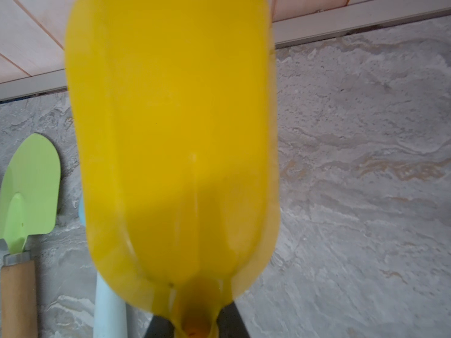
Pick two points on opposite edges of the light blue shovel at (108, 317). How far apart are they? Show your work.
Real size ≈ 2.2 cm
Endpoints: (94, 317), (126, 317)
Size in pixels = 126 − 94 = 32 px
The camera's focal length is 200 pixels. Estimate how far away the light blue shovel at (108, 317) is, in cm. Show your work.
Distance = focal length × real size / size in pixels = 200 × 2.2 / 32 = 13.8 cm
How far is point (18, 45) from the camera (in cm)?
20.3
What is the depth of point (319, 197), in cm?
14.7
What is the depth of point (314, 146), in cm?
15.2
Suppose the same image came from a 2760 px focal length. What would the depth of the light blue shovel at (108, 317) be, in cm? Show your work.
Distance = focal length × real size / size in pixels = 2760 × 2.2 / 32 = 189.8 cm
